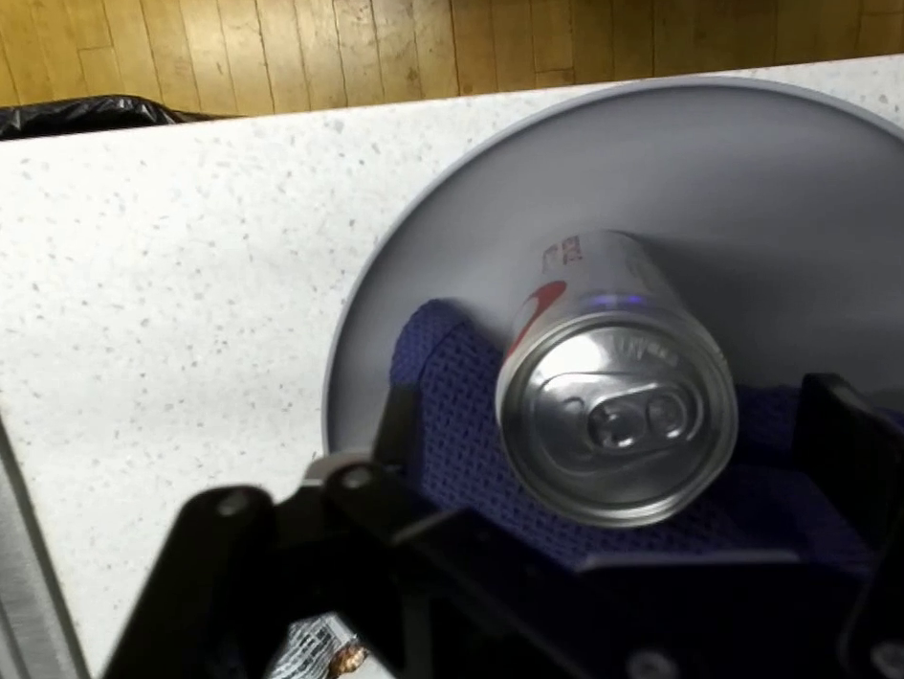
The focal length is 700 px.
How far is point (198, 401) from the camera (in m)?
0.29
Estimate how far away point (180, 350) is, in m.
0.28
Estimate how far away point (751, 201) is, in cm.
24.3
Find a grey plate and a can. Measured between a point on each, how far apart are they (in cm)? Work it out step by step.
Grey plate: at (836, 251), depth ~ 24.7 cm
Can: at (614, 397), depth ~ 16.0 cm
Offset across the image ~ 10.4 cm
Depth offset = 24.7 - 16.0 = 8.7 cm
Straight-line distance = sqrt(offset across the image**2 + depth offset**2) = sqrt(10.4**2 + 8.7**2) = 13.6 cm
